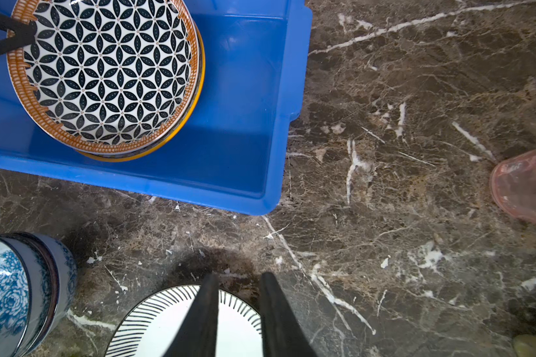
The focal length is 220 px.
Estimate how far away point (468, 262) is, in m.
0.226
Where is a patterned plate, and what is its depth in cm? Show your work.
Location: (104, 78)
Edge pixels: (8, 62), (201, 62)
Size in pixels = 201 - 8 = 193 px
True size ~ 20.5 cm
Depth = focal length * true size / size in pixels = 220 * 20.5 / 193 = 23.4 cm
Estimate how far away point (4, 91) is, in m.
0.262
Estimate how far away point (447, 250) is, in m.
0.230
